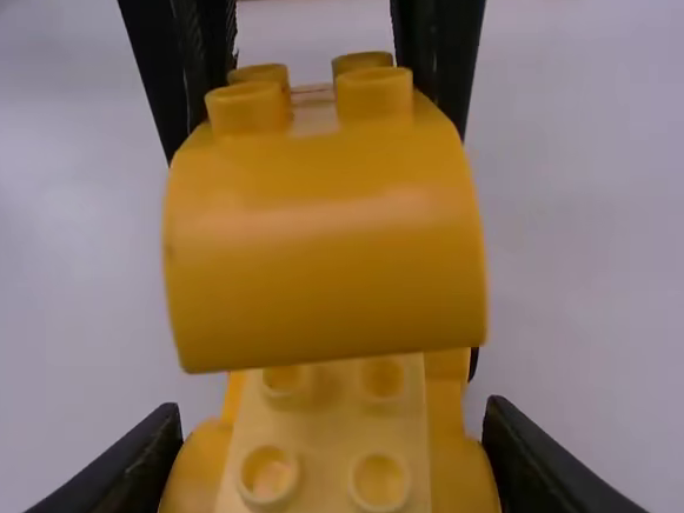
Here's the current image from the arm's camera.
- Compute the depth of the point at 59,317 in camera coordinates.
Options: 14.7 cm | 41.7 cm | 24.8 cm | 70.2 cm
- 14.7 cm
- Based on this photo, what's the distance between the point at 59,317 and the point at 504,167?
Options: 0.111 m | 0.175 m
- 0.175 m
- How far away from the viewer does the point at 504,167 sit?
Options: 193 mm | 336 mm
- 193 mm
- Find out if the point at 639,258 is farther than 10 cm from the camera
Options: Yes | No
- Yes
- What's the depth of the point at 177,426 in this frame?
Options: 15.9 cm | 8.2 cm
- 8.2 cm
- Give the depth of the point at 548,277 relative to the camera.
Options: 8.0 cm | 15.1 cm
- 15.1 cm
